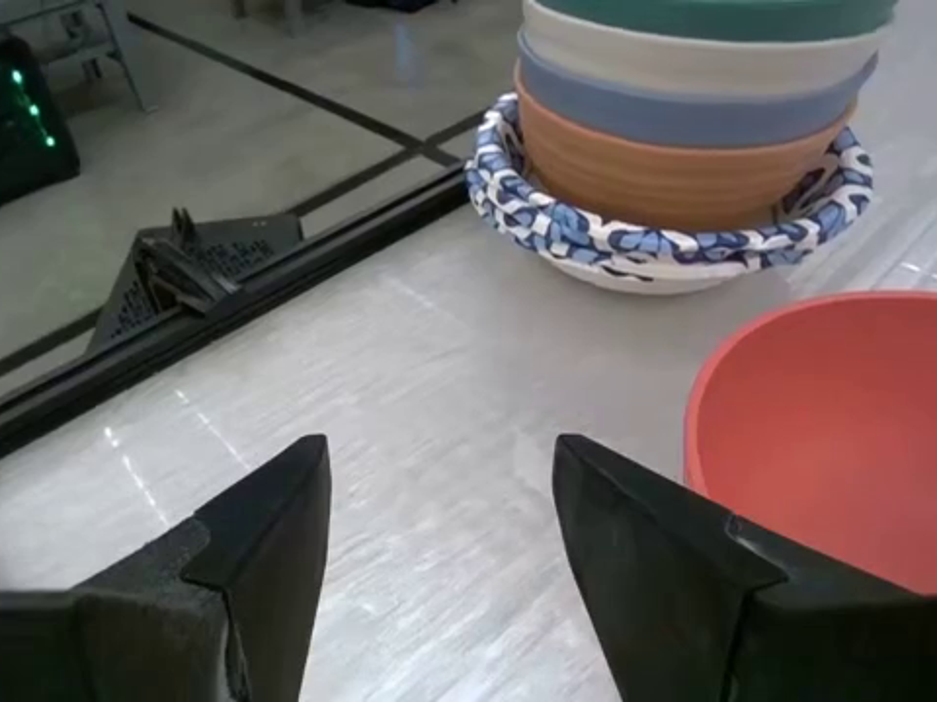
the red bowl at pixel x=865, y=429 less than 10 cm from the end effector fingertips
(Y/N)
N.
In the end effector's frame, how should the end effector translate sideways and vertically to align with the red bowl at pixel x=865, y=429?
16.4 cm right and 4.9 cm down.
